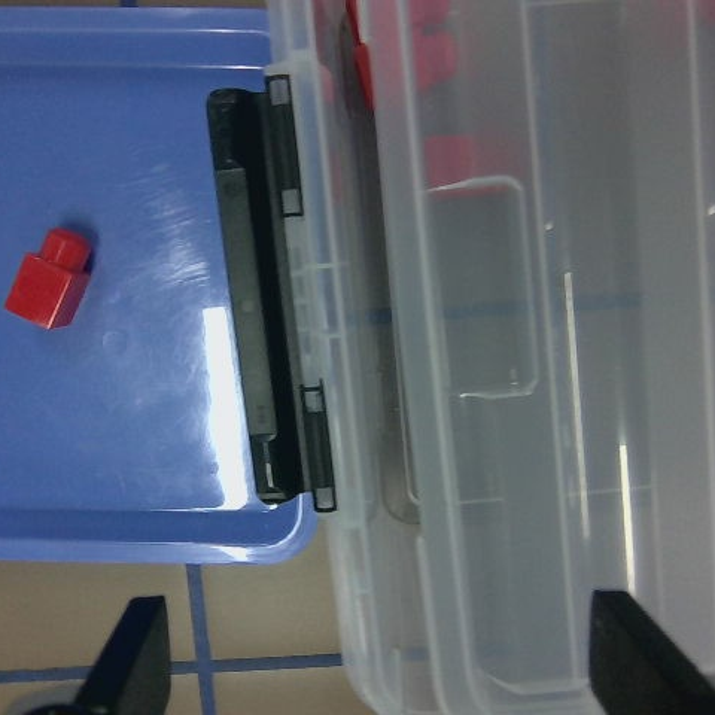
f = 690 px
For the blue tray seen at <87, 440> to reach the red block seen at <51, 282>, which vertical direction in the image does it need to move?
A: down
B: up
B
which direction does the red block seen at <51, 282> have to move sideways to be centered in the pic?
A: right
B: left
A
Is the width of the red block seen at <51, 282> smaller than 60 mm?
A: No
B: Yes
B
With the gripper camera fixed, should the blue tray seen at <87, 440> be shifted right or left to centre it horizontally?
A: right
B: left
A
